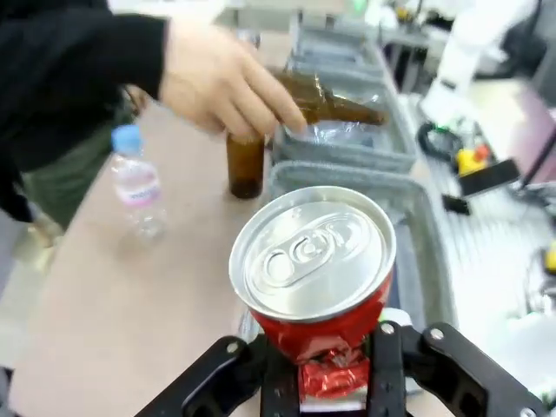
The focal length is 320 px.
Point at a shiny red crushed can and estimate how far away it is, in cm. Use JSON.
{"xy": [311, 258], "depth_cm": 9.0}
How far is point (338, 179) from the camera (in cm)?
43.1
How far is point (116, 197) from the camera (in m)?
0.474
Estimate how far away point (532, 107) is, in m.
0.841
